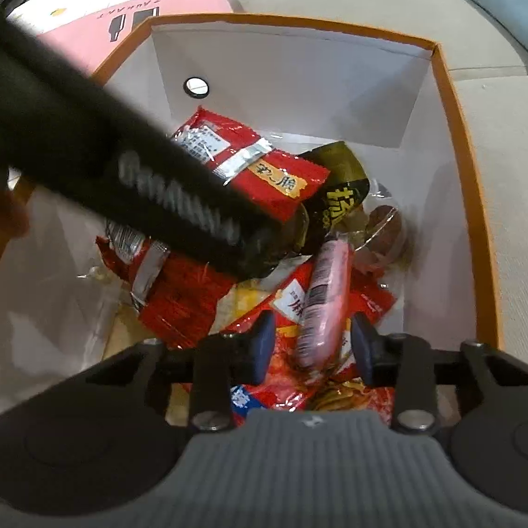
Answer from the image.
In image coordinates where y increases downward, which object has the bigger y value: the pink sausage stick near 325,299 or the red packet near 254,160? the pink sausage stick
Which half of the photo, right or left, would you crop off to keep the part of the box near 459,146? left
Suppose the box near 459,146 gets nudged to the right in the picture; would it end up more centred? no
